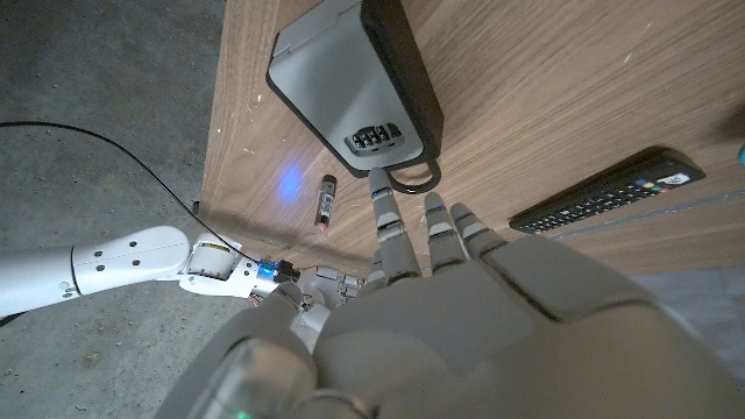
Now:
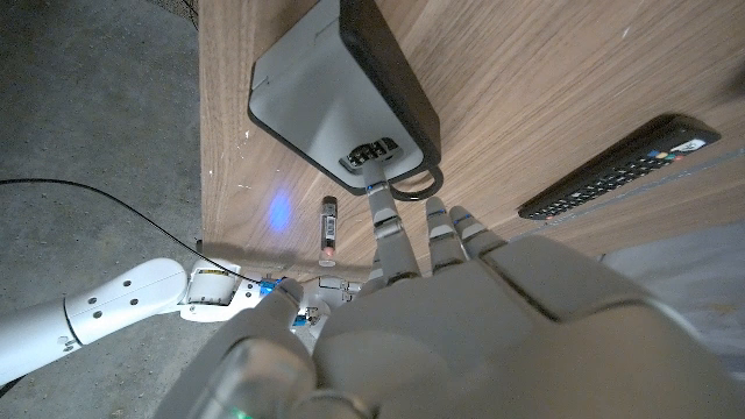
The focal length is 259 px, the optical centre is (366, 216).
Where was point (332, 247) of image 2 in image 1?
[325, 223]
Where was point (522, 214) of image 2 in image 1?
[512, 225]
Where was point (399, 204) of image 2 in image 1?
[397, 195]
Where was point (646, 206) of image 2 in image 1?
[631, 237]
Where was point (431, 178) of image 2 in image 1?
[429, 174]
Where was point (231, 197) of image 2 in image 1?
[234, 159]
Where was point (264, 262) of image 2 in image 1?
[259, 234]
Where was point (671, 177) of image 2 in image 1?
[657, 211]
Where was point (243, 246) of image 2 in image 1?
[240, 212]
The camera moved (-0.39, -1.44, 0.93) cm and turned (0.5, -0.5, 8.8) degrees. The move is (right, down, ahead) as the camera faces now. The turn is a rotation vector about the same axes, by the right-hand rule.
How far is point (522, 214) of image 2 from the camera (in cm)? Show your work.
In image 1: (512, 225)
Lens distortion: small
With the camera's turn undone = (512, 225) rotated by (-0.5, 0.5, -8.8) degrees = (515, 205)
Parallax in y = 205 - 214 = -9 px, too small to triangulate
Depth ≈ 34.5 cm
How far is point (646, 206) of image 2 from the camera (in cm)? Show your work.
In image 1: (631, 237)
Lens distortion: small
With the camera's turn undone = (631, 237) rotated by (-0.5, 0.5, -8.8) degrees = (636, 198)
Parallax in x = 636 - 646 = -10 px
Pixels from centre = 636 - 366 = 270 px
Depth = (focal length * move right - pixels from centre * move ahead) / parallax = (259 * (-0.39) - 270 * 0.93) / (-10) = (-101.01 - 251.1) / (-10) = -352.11 / (-10) = 35.2 cm
